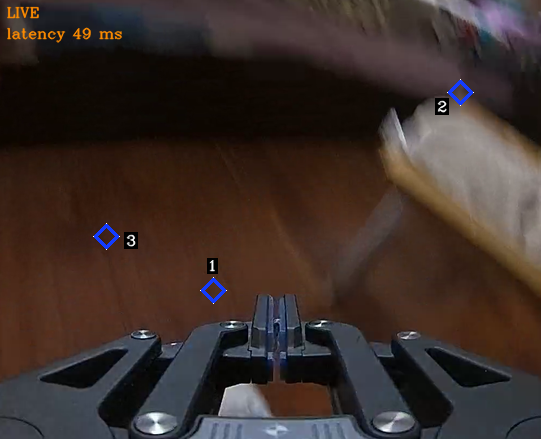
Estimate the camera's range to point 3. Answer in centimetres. 65.5 centimetres
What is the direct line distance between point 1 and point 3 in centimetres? 20.6 centimetres
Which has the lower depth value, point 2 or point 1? point 1
